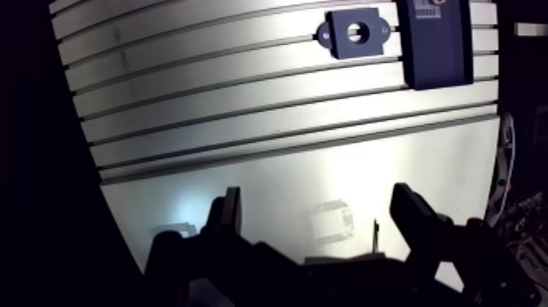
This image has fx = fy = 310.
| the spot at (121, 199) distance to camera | 547 mm |
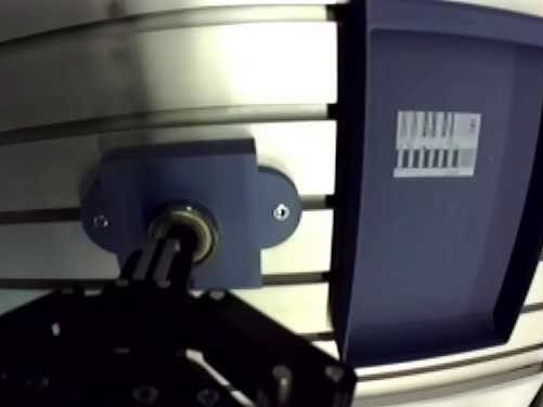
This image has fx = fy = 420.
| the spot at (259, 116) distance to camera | 208 mm |
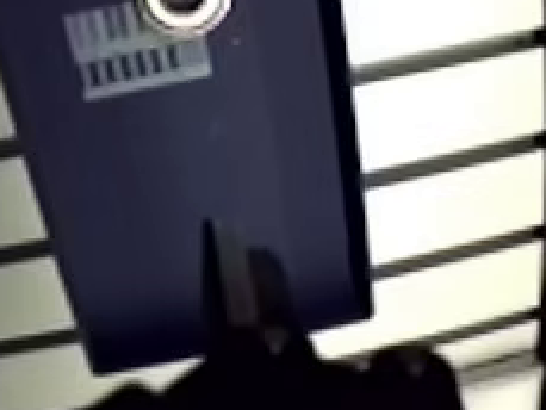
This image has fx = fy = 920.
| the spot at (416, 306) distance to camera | 438 mm |
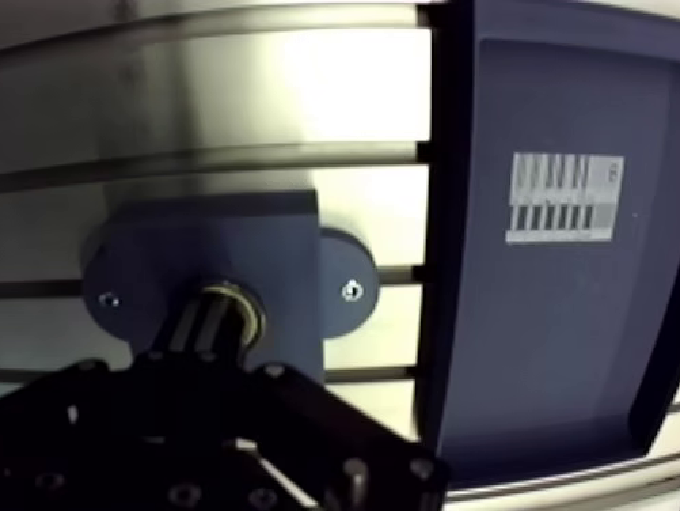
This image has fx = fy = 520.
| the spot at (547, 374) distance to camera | 229 mm |
